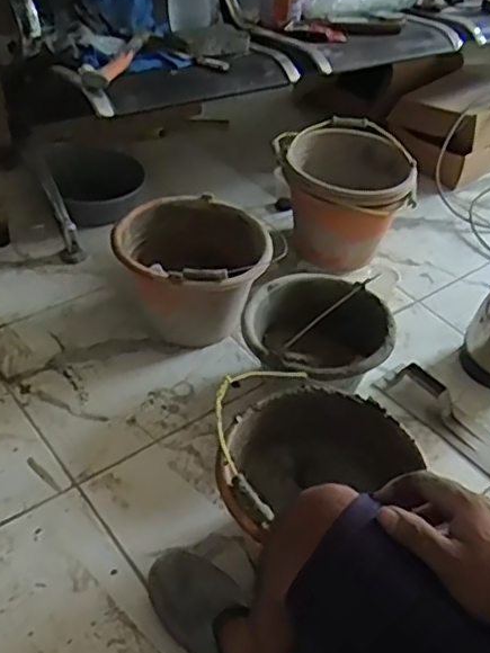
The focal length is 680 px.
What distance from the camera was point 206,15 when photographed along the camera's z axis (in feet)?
5.171

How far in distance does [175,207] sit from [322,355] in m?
0.423

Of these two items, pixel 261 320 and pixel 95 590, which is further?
pixel 261 320

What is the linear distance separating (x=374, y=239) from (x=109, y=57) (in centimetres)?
66.2

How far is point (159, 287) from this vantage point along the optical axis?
46.75 inches

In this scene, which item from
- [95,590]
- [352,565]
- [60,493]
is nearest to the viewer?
[352,565]

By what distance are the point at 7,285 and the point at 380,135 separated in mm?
883

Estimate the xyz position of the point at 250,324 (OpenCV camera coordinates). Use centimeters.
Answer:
(1.0, -0.3, 115.2)

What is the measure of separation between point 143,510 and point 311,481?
264 mm

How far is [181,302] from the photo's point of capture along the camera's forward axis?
3.906 ft

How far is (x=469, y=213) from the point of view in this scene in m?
1.744

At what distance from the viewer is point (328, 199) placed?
55.83 inches

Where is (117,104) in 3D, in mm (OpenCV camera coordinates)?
(-242, -426, 1316)

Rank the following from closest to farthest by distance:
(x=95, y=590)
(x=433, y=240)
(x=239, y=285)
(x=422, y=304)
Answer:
1. (x=95, y=590)
2. (x=239, y=285)
3. (x=422, y=304)
4. (x=433, y=240)

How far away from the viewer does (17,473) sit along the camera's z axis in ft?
3.568

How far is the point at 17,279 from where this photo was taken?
57.61 inches

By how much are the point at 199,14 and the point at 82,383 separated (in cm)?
90.7

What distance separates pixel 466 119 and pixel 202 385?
1.099 m

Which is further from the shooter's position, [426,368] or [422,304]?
[422,304]

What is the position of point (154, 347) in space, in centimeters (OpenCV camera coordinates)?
(-17.4, 4.1, 132.6)

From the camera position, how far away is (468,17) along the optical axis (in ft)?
6.402

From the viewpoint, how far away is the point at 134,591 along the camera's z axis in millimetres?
947
